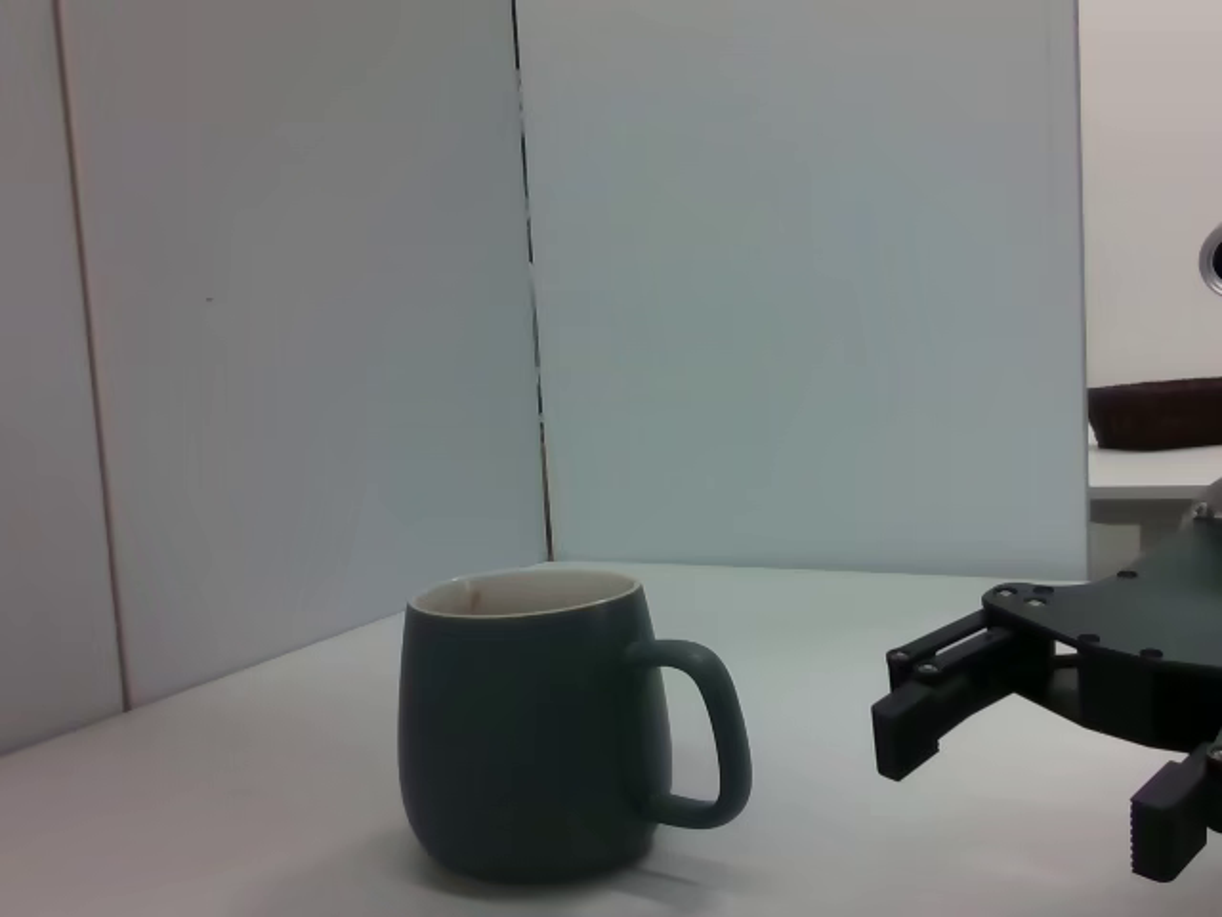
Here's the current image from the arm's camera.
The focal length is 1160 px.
### Measured side to side, is the cup larger than 15 cm?
No

### What is the Euclidean distance between the handle at [676, 654] and the cup at [531, 702], in centimetres? Leave out the unit.
4.7

